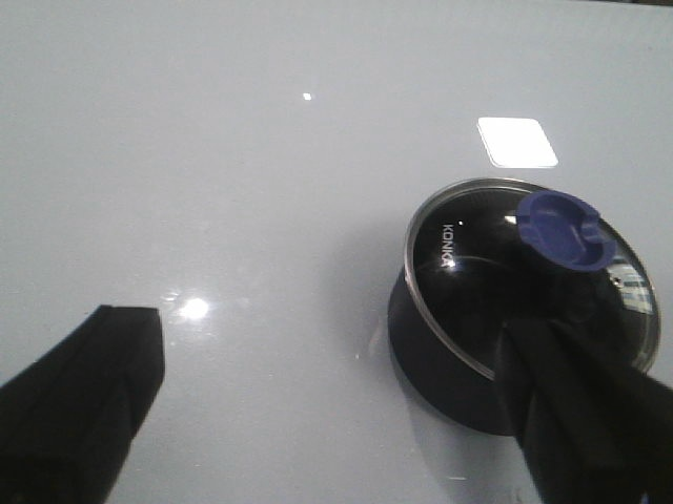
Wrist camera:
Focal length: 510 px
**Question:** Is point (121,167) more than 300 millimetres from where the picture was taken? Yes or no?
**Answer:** Yes

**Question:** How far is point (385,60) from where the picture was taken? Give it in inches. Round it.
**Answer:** 25 inches

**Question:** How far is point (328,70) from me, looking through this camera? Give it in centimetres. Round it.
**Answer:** 61 centimetres

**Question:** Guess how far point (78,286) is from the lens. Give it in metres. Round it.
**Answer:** 0.39 metres

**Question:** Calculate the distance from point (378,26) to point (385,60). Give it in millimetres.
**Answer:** 75 millimetres

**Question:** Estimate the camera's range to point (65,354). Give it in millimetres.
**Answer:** 92 millimetres

